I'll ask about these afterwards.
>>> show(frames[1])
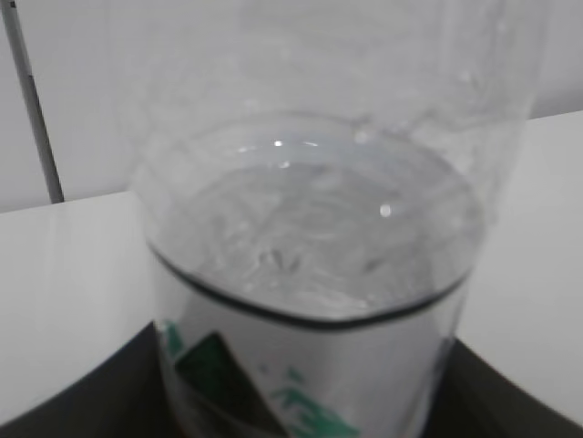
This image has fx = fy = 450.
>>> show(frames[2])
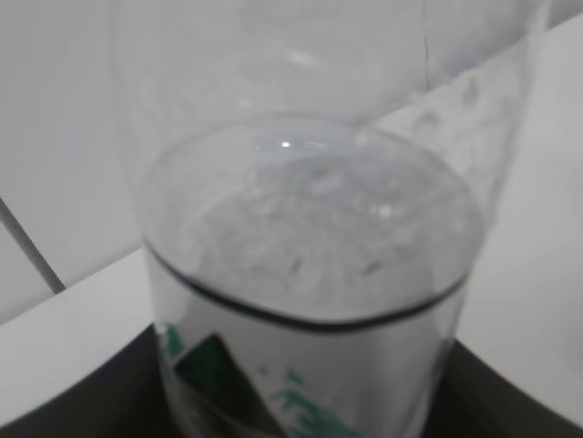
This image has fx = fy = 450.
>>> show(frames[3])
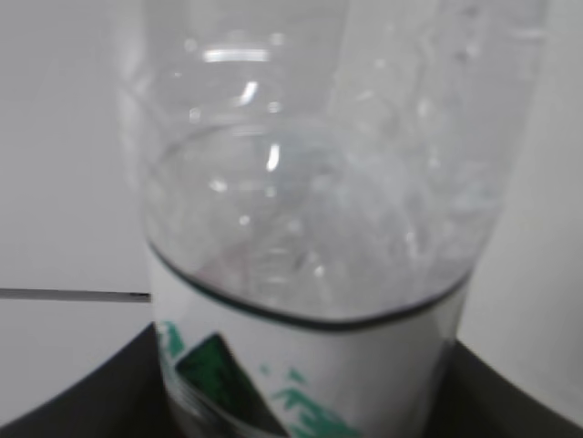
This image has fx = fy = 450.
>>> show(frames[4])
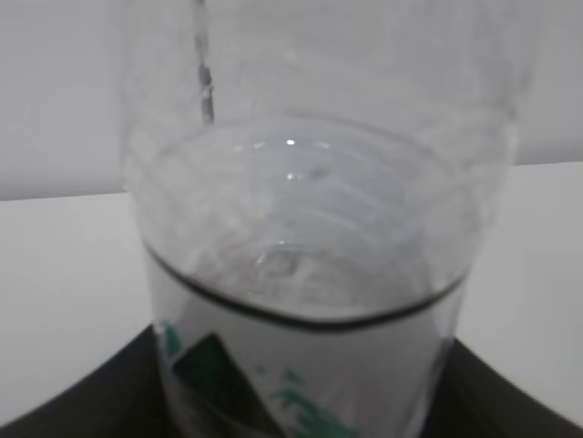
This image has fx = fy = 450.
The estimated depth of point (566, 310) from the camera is 22.2 cm.
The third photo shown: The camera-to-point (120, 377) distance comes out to 8.0 cm.
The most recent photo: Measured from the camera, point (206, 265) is 26.0 cm away.
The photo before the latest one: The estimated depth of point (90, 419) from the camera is 6.8 cm.
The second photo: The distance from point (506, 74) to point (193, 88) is 30.5 cm.
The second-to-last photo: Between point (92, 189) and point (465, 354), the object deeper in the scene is point (92, 189).
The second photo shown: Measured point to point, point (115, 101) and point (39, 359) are 16.9 cm apart.
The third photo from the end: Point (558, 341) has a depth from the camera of 21.2 cm.
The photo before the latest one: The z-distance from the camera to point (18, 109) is 31.2 cm.
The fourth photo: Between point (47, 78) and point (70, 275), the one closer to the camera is point (70, 275).
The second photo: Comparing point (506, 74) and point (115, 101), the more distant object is point (506, 74).
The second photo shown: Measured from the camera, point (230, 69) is 32.0 cm away.
